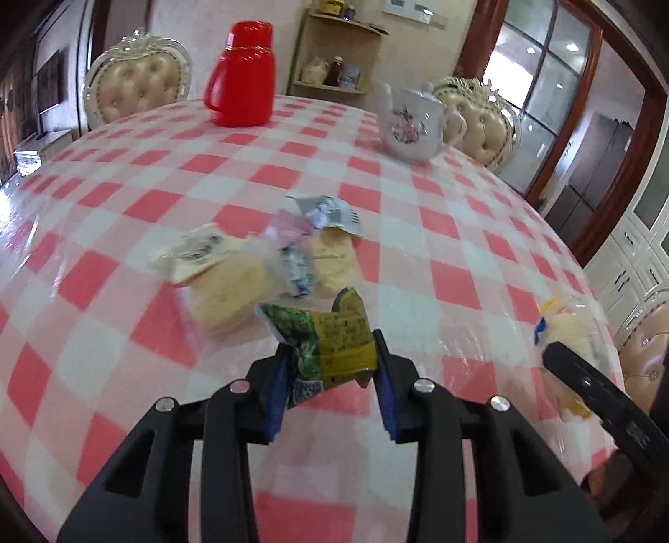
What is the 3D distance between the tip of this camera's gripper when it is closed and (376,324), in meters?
0.066

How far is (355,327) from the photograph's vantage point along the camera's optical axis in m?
0.100

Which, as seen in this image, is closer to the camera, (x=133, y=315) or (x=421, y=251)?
(x=133, y=315)

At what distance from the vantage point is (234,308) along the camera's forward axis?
0.489ft

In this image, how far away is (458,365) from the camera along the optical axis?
0.176 metres

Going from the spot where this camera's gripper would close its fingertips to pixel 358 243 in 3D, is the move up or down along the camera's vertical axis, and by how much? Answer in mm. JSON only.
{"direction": "up", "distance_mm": 65}

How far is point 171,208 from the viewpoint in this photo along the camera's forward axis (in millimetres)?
228

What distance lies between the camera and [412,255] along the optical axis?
0.256 metres

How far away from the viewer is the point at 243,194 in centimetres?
26.7

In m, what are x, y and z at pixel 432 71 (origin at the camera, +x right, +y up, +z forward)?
(0.513, 1.050, 0.943)

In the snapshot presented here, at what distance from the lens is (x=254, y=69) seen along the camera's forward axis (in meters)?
0.353

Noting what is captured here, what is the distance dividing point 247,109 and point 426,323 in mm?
482

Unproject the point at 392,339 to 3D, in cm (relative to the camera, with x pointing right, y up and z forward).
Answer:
(4.4, -4.8, 18.2)

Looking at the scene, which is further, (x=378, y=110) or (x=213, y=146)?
(x=378, y=110)

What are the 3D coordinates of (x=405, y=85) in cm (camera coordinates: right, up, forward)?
(37.9, 99.2, 104.1)

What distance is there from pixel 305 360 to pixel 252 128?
1.596 feet

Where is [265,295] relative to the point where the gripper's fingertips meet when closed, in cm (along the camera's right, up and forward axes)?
(-4.2, 2.2, 2.6)

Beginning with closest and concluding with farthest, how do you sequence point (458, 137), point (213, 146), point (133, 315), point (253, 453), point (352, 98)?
point (253, 453), point (133, 315), point (213, 146), point (458, 137), point (352, 98)

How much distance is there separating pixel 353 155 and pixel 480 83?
115.7 centimetres

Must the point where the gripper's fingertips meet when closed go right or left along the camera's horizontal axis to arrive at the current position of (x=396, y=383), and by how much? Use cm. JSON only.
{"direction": "right", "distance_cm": 2.2}

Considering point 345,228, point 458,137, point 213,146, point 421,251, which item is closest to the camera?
point 345,228

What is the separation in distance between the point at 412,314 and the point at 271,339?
11.3 centimetres

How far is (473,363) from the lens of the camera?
18.0 centimetres

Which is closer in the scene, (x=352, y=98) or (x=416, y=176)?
(x=416, y=176)

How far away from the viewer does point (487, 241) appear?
322 mm

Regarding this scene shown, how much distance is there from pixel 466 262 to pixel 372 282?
0.441ft

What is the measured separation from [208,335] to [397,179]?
35.2 centimetres
